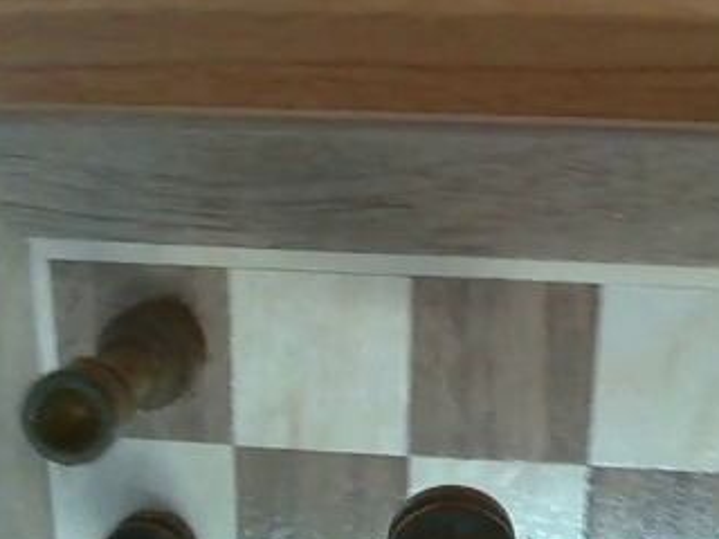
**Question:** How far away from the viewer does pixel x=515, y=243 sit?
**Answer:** 5.3 inches

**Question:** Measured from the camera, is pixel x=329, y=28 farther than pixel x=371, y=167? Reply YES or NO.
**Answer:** YES

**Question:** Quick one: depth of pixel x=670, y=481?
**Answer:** 5.4 inches

